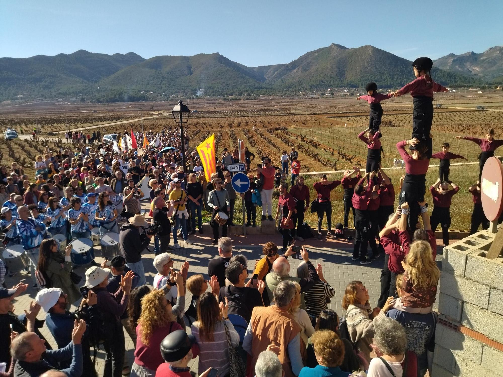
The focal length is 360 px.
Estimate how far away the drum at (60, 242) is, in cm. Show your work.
Edges: (54, 235), (63, 253)
Actual size ≈ 43.4 cm
Size in the image = √((63 - 54)² + (253 - 235)²) = 20 px
Distance = focal length · actual size / size in the image = 360 · 43.4 / 20 = 781.2 cm
